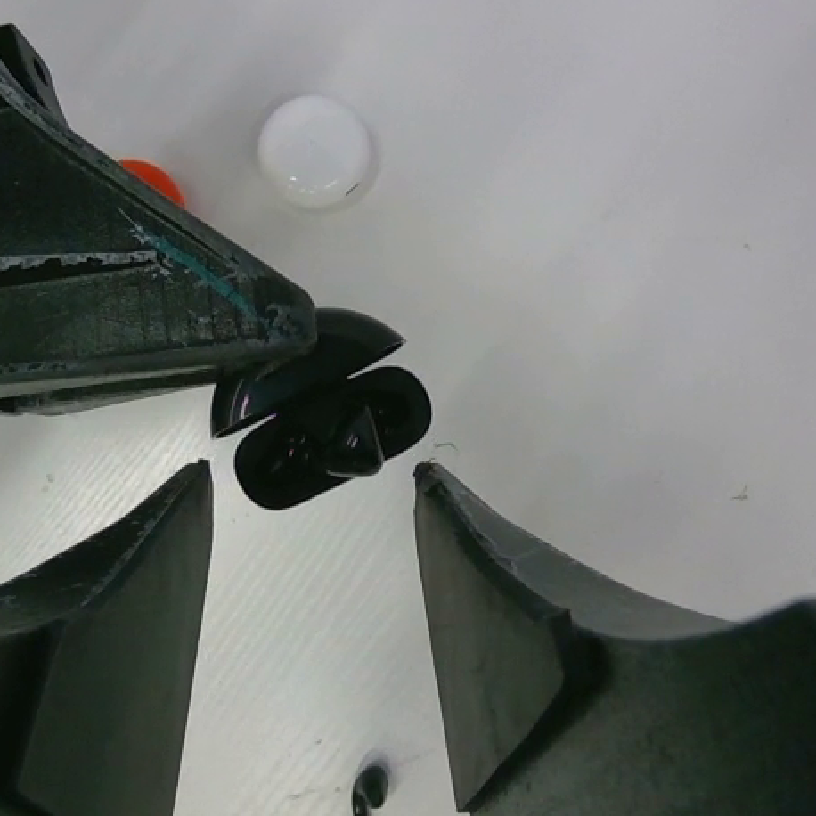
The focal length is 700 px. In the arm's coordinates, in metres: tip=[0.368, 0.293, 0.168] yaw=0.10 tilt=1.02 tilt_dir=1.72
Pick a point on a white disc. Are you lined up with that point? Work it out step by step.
White disc: at (312, 141)
Where the gripper would land if lowered straight down: (315, 476)
Gap right in the picture ≈ -0.011 m
Gap up in the picture ≈ 0.146 m
Picture right, in the arm's axes = (cos(yaw), sin(yaw)) = (cos(0.10), sin(0.10)) = (0.995, 0.100)
Picture up, in the arm's axes = (-sin(yaw), cos(yaw)) = (-0.100, 0.995)
Move = gap right · picture right + gap up · picture up = -0.011 · (0.995, 0.100) + 0.146 · (-0.100, 0.995) = (-0.026, 0.144) m
Goal = tip + move = (0.368, 0.293) + (-0.026, 0.144) = (0.342, 0.437) m
Distance to move = √((-0.026)² + 0.144²) = 0.146 m
Lined up (within 0.02 m)? 0.146 ≥ 0.02, so no
